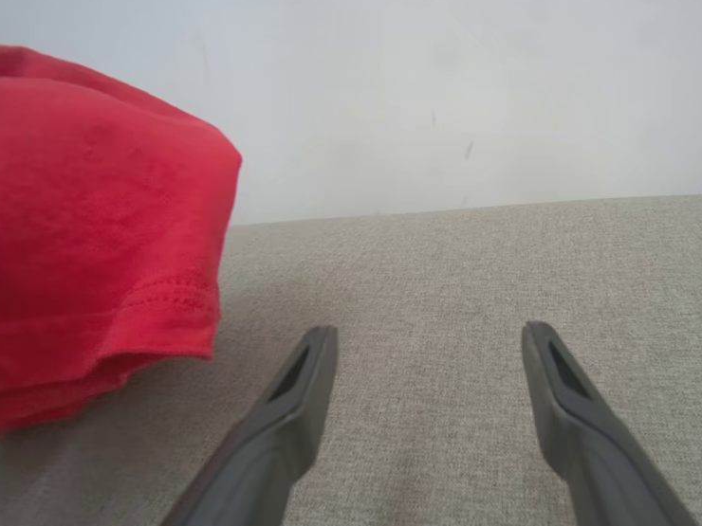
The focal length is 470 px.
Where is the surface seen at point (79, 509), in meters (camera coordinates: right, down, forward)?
(-0.099, 0.091, 0.183)

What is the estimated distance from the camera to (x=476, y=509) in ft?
0.44

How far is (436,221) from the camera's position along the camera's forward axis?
0.34m

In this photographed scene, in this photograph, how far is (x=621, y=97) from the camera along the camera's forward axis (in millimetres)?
405

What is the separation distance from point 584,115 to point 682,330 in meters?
0.32

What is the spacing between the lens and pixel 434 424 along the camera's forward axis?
16.5 cm

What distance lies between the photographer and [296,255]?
0.33m

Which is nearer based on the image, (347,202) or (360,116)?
(360,116)

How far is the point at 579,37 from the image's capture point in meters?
0.40

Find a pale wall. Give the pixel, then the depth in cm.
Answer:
(502, 63), 43.3 cm

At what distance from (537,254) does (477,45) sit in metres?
0.27

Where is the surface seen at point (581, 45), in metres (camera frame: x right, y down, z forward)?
(0.209, -0.200, 0.400)

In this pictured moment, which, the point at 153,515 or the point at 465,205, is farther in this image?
the point at 465,205

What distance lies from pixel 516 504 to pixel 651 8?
1.416 feet

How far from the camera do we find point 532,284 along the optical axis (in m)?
0.22

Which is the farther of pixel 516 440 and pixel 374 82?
pixel 374 82

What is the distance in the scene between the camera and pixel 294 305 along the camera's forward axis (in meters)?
0.26

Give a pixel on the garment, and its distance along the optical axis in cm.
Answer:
(57, 234), 15.0 cm

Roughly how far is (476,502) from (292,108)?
47.3cm
